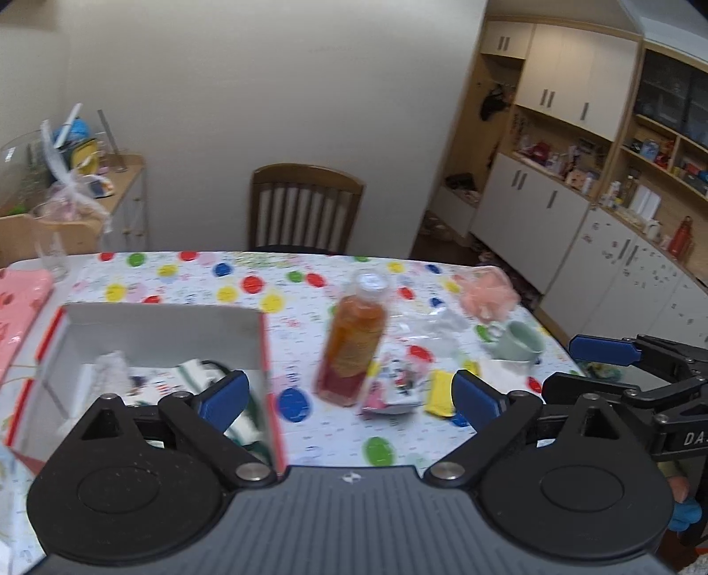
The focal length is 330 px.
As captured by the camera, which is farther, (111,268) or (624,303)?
(624,303)

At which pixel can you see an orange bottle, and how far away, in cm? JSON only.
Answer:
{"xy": [354, 341], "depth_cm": 35.6}

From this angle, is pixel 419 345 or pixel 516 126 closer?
pixel 419 345

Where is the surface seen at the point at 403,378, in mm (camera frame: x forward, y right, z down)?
(441, 71, 116)

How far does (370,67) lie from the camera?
1050 mm

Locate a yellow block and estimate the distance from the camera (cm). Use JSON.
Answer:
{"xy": [438, 394], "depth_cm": 45.4}

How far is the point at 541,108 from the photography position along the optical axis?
1910mm

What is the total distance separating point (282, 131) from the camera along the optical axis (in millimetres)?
1105

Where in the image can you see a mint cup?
[518,341]

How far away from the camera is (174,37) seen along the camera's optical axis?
28.84 inches

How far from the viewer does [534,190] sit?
2.11 m

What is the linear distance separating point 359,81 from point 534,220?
1.72m

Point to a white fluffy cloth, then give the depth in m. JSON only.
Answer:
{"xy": [111, 367], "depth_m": 0.309}

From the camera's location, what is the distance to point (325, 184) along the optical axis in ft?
4.05

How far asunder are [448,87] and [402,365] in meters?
1.28

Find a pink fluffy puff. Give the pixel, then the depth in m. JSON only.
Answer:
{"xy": [487, 292], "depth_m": 0.633}

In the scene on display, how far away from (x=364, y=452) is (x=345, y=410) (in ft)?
0.21

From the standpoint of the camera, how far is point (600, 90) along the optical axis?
1424 millimetres

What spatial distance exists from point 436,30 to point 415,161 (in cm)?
61.6

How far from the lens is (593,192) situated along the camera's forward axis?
1.71 metres

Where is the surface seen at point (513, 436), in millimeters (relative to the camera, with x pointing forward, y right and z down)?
(67, 39, 34)

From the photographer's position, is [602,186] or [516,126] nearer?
[602,186]

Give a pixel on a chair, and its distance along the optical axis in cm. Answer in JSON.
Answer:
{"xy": [305, 212], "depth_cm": 132.6}
